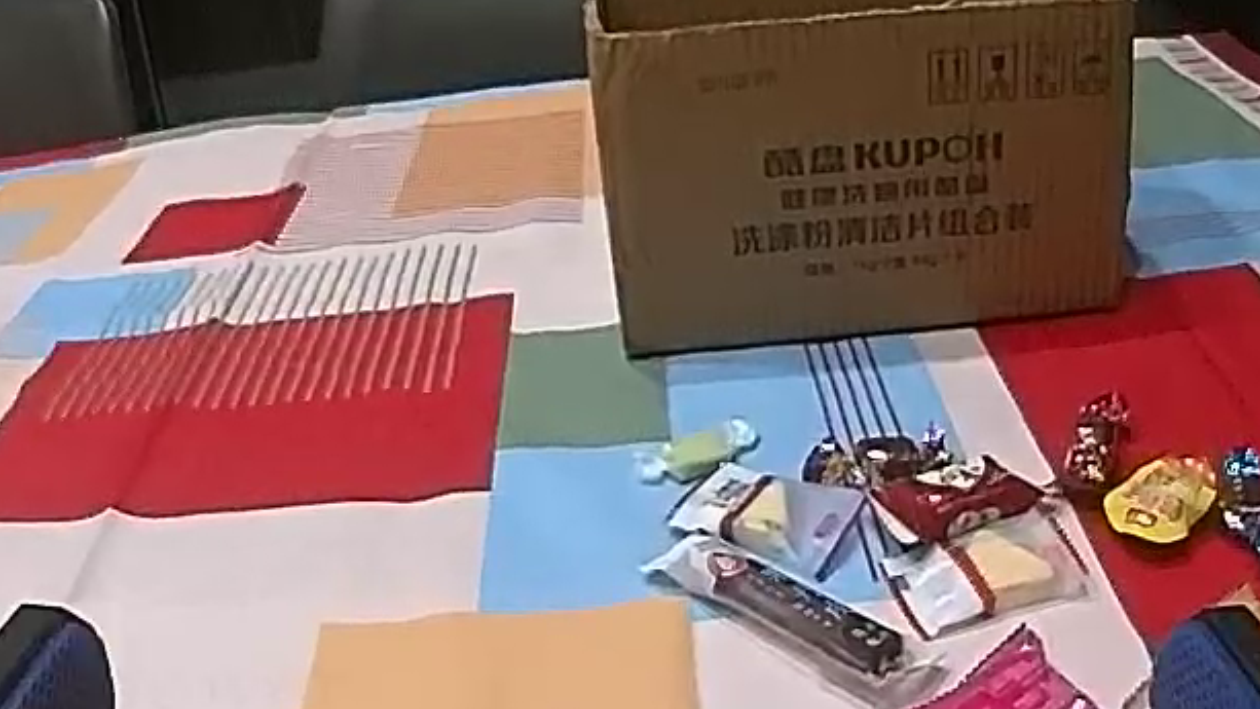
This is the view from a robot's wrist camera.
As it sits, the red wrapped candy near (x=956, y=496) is 0.8 inches tall.
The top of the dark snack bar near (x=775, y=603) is 0.7 inches above the tabletop.
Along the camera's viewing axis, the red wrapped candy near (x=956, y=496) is 16.8 inches out.
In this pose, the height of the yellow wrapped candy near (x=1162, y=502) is 0.7 inches.
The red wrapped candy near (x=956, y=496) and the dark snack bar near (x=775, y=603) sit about 3.2 inches from each other.
